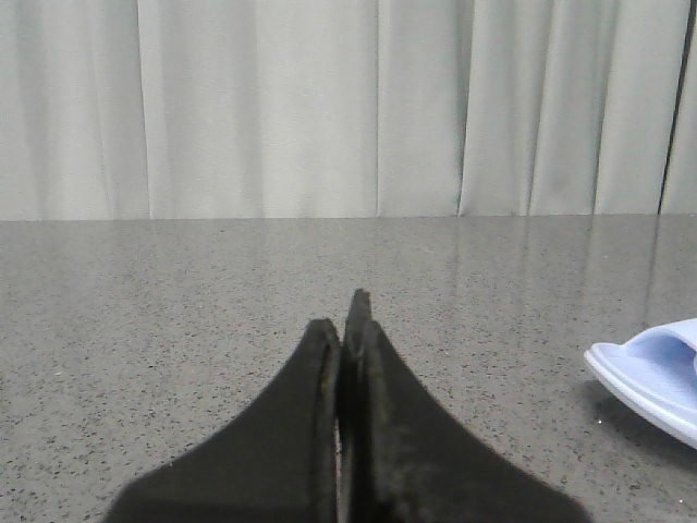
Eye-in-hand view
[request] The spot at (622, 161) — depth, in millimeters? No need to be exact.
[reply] 755
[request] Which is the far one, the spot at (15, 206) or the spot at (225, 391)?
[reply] spot at (15, 206)
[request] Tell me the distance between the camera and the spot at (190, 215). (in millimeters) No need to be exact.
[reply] 747
